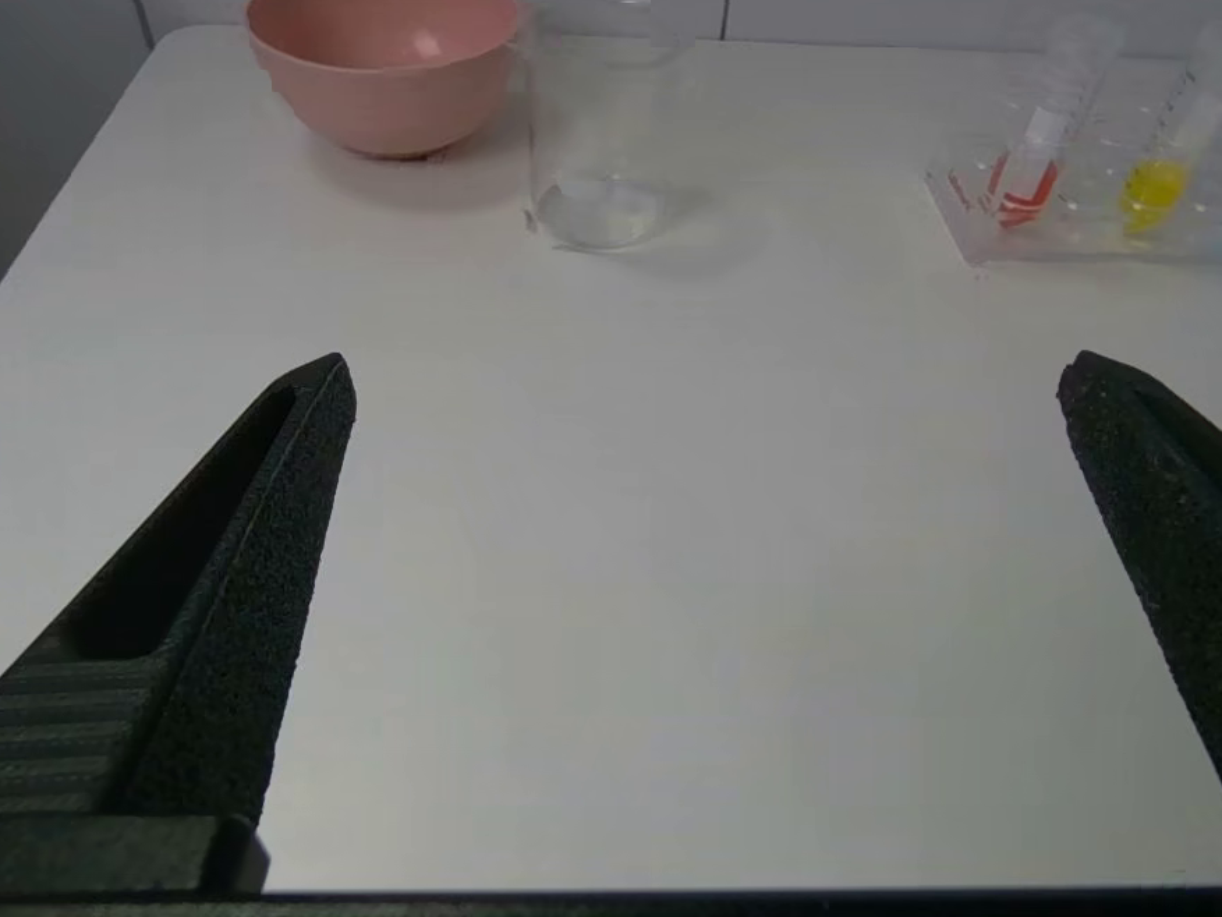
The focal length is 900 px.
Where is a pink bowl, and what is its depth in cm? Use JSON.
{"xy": [381, 29], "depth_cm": 54.1}
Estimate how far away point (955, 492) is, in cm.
37.7
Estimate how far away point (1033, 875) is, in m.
0.280
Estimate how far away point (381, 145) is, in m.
0.489
